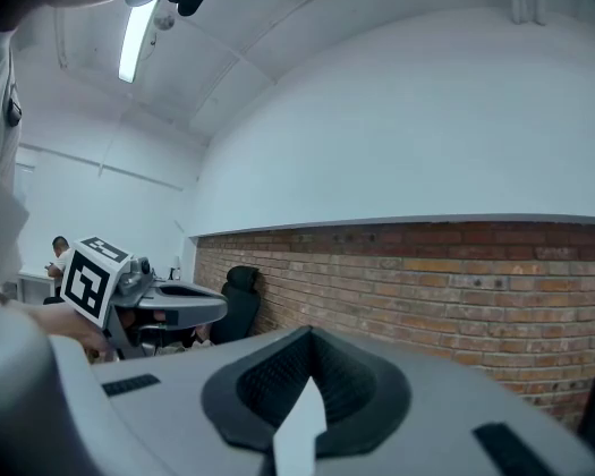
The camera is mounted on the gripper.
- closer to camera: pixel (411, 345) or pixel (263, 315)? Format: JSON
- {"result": "pixel (411, 345)"}
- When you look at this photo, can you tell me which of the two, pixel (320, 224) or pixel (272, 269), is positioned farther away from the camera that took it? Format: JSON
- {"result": "pixel (272, 269)"}
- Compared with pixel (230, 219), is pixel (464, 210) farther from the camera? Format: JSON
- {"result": false}
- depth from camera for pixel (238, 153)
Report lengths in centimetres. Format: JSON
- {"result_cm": 151.1}
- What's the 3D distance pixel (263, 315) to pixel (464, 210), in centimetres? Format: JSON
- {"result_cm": 122.8}
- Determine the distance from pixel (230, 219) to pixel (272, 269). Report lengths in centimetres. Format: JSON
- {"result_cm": 56.1}
